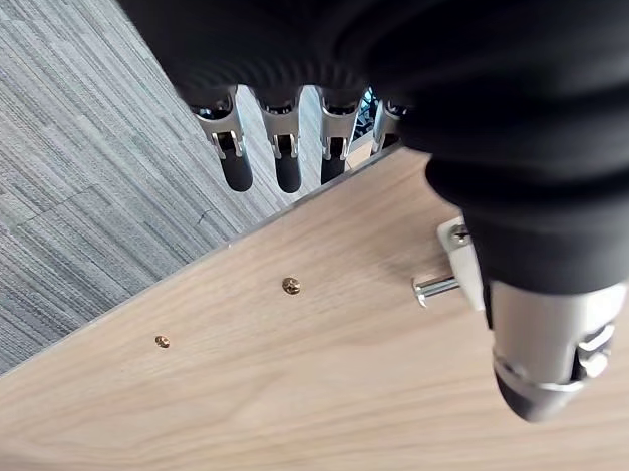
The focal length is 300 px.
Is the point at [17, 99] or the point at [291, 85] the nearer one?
The point at [291, 85]
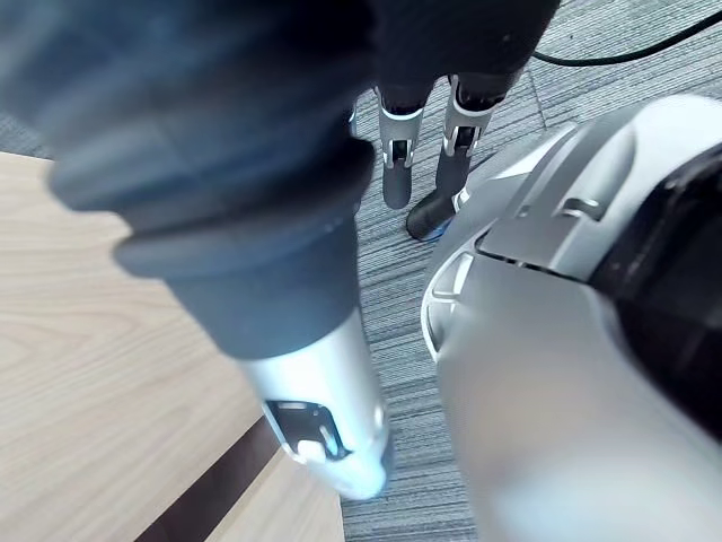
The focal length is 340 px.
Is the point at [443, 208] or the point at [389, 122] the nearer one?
The point at [389, 122]
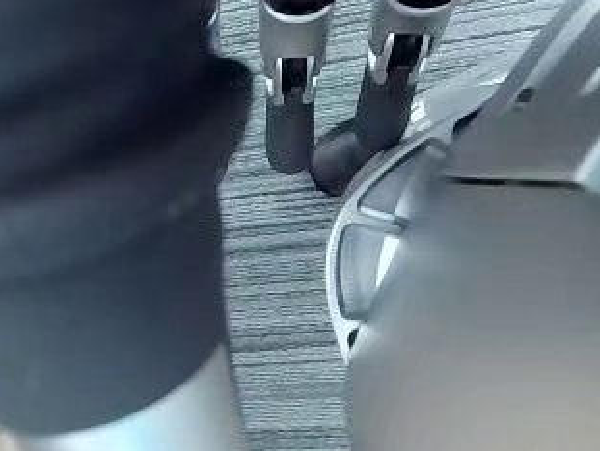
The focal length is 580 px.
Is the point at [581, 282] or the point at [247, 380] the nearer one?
The point at [581, 282]
